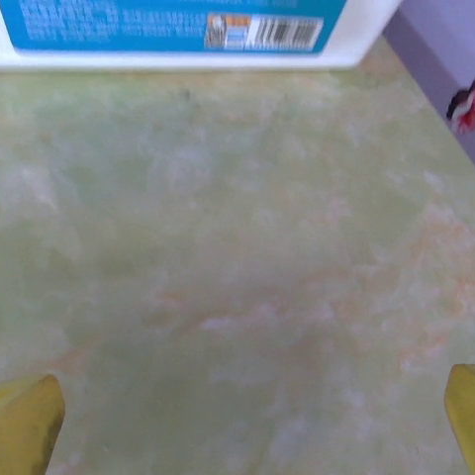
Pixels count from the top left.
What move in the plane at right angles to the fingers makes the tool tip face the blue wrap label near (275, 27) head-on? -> Right by 0.6 inches / up by 3.6 inches.
